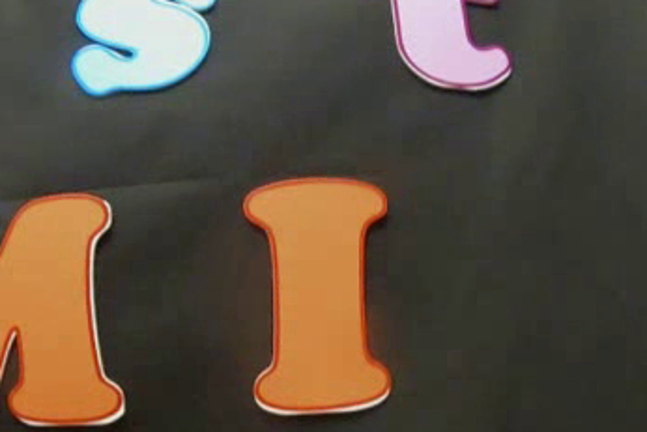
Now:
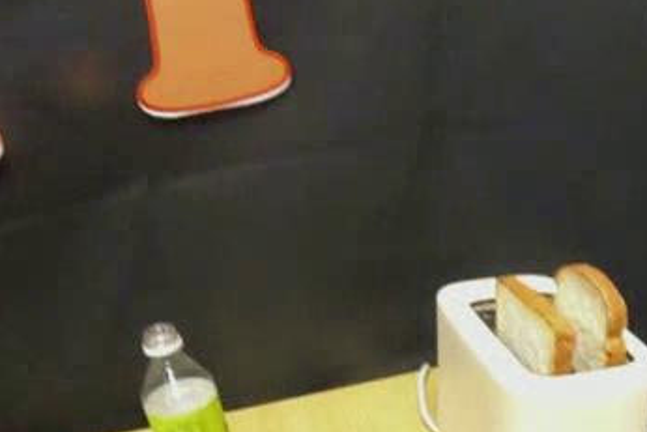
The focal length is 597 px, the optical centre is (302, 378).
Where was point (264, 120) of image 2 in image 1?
[361, 426]
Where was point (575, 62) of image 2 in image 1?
[641, 372]
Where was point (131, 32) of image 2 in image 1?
[257, 319]
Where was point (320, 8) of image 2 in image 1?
[427, 315]
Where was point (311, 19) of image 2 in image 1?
[417, 327]
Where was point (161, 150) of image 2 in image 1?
out of view
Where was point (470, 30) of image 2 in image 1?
[554, 345]
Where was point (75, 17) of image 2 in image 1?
[211, 296]
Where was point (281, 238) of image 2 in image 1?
out of view
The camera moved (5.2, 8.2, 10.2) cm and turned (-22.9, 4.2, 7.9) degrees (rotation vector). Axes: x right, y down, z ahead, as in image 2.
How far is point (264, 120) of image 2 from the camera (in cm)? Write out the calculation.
Same point in image 1: (361, 426)
Lens distortion: too large to triangulate
Depth ≈ 58.6 cm
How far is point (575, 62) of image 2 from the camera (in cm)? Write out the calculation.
Same point in image 1: (641, 372)
Lens distortion: too large to triangulate
Depth ≈ 57.3 cm
